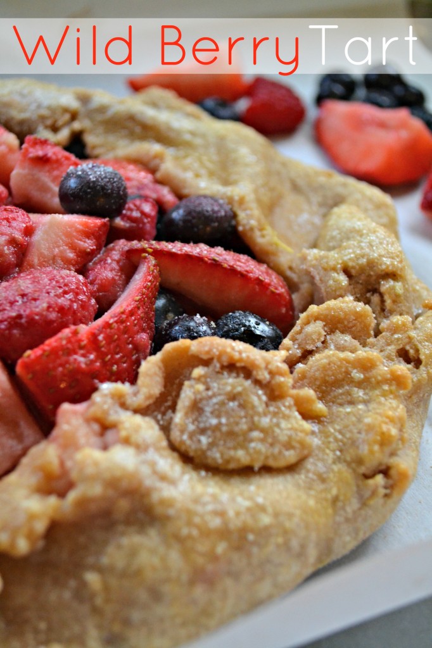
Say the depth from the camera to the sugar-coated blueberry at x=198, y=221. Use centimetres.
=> 18.7 cm.
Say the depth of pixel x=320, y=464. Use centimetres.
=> 15.5 cm.
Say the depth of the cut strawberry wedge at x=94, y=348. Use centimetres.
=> 15.5 cm.
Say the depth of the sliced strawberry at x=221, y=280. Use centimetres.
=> 17.7 cm.
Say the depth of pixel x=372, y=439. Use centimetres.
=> 15.5 cm.
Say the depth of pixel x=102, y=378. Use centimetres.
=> 15.6 cm.
